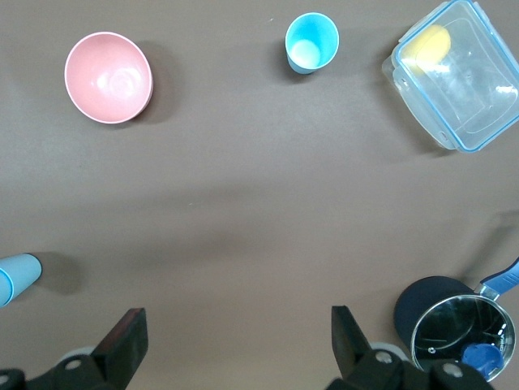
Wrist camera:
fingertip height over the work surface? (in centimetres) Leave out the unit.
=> 40.2
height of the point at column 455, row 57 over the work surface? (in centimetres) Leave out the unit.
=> 3.2
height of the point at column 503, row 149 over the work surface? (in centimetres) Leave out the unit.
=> 0.0
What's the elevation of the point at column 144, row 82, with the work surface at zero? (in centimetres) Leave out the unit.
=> 1.9
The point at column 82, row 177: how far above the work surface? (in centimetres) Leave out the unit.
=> 0.0
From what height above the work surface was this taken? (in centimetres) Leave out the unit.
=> 55.3
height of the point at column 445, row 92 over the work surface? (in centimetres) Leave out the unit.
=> 3.0
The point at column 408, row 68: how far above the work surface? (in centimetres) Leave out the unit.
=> 4.8
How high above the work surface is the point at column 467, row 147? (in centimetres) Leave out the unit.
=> 5.1
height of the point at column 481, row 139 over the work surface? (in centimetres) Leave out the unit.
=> 4.9
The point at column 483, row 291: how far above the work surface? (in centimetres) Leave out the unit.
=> 5.4
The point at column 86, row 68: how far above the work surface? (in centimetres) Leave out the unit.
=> 4.1
